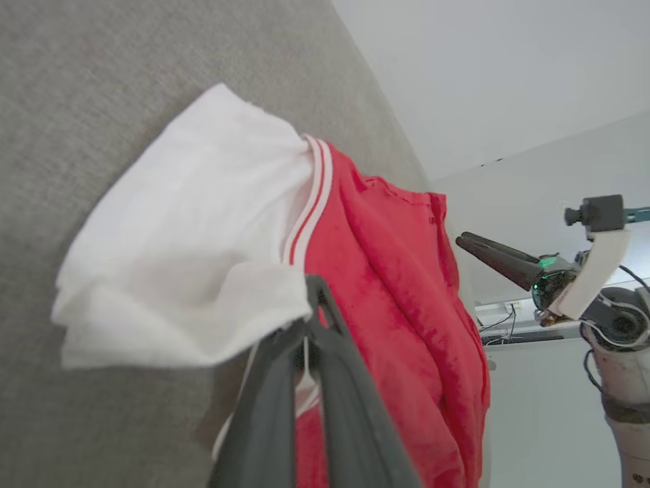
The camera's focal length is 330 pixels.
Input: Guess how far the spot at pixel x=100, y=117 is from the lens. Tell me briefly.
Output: Somewhere near 9.9 cm.
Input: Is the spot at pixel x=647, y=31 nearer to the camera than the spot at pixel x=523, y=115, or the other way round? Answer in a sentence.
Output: It's the spot at pixel x=647, y=31.
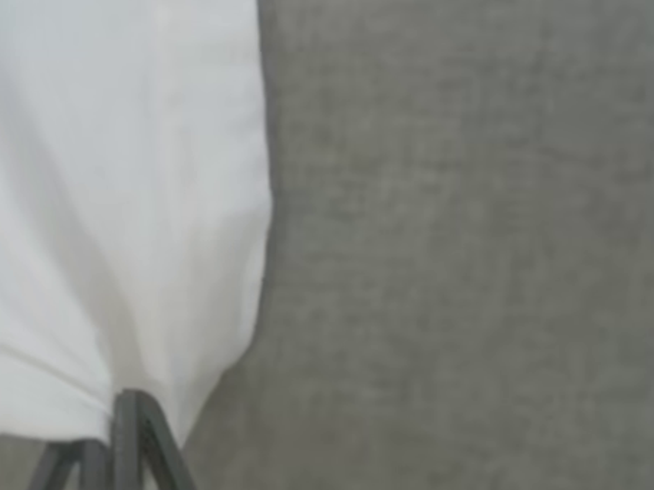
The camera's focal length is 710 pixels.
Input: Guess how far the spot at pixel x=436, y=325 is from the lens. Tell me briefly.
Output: Somewhere near 14.3 cm.
